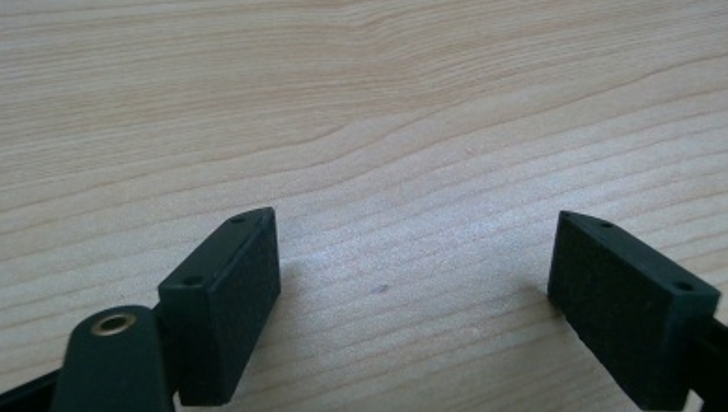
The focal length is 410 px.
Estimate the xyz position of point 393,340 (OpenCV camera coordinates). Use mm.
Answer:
(8, 37, 109)

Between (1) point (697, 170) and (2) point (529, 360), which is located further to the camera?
(1) point (697, 170)

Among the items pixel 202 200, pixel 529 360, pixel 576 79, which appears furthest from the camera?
pixel 576 79

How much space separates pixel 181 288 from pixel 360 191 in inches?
2.89

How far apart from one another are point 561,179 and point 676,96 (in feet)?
0.20

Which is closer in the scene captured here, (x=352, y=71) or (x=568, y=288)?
(x=568, y=288)

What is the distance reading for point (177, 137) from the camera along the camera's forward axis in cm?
13.9

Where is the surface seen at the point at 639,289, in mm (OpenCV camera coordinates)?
(47, 14, 67)

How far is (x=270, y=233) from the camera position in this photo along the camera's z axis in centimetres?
8.9

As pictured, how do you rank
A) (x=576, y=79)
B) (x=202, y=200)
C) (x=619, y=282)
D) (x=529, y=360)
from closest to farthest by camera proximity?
(x=619, y=282) < (x=529, y=360) < (x=202, y=200) < (x=576, y=79)

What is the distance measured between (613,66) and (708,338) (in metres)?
0.12

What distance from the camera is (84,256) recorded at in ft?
0.39

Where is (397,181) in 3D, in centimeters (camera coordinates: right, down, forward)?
(1.1, -0.8, 13.1)

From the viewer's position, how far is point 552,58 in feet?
0.51

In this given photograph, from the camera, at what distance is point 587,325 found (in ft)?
0.27

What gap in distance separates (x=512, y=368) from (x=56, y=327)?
0.12 m

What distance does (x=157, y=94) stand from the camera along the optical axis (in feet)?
0.48

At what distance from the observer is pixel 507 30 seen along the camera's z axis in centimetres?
16.2

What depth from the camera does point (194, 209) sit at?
127 millimetres

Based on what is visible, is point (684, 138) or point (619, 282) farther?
point (684, 138)

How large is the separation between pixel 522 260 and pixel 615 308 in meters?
0.04

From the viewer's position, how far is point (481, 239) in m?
0.12

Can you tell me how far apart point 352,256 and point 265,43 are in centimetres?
9.3
